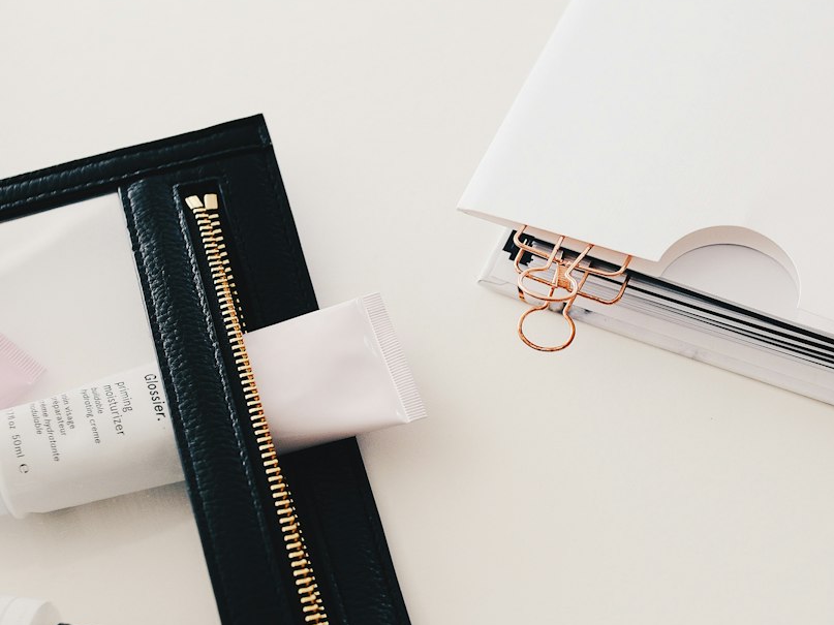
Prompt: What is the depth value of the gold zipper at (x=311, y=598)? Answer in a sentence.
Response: That's 41.1 centimeters.

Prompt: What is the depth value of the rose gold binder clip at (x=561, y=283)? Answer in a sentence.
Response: That's 48.6 centimeters.

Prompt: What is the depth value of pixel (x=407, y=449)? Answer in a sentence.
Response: That's 46.8 centimeters.

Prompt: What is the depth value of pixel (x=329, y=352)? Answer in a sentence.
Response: That's 44.7 centimeters.

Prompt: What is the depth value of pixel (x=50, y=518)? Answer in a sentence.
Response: That's 43.1 centimeters.

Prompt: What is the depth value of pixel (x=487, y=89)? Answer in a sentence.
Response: That's 54.1 centimeters.

